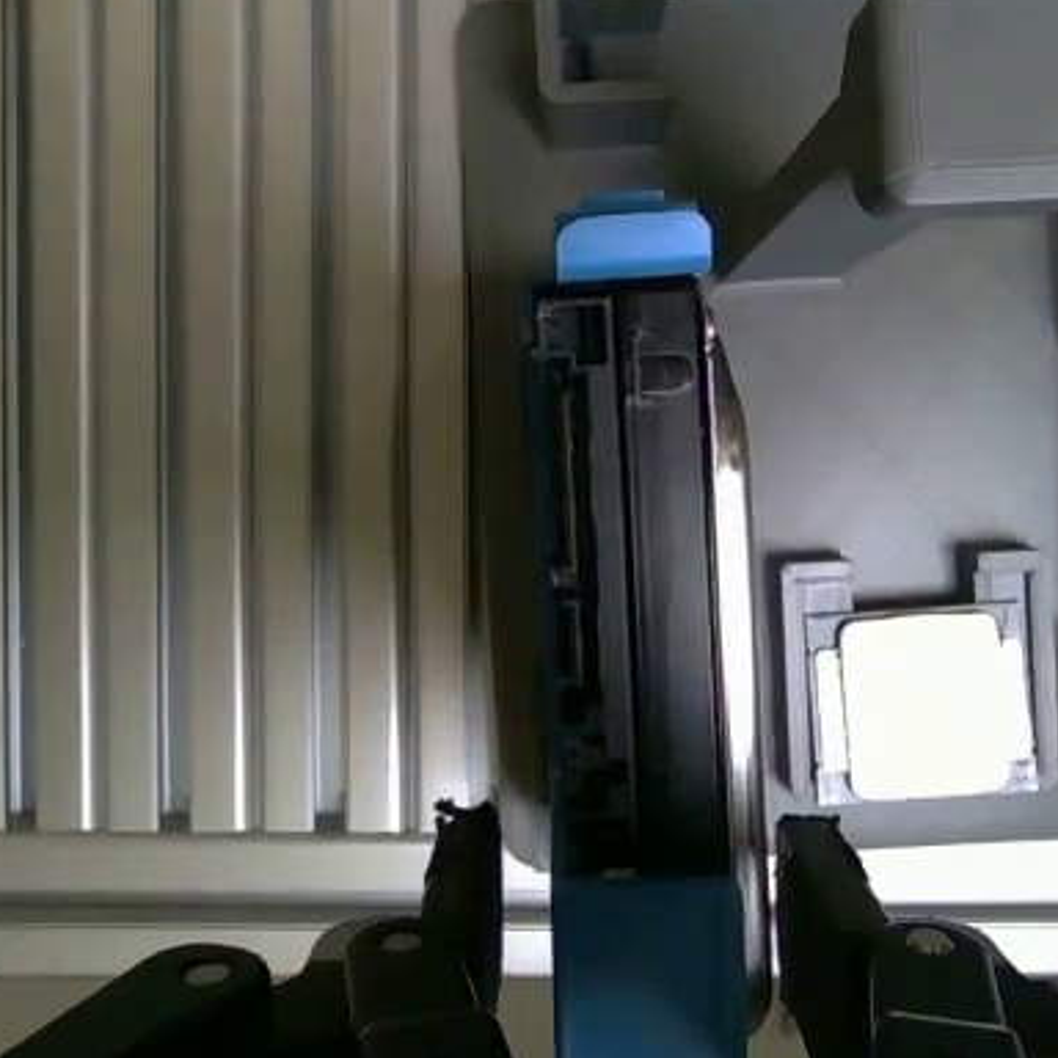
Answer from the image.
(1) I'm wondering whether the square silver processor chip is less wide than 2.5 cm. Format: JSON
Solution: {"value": false}
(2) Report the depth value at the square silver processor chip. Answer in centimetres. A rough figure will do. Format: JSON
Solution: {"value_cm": 25}
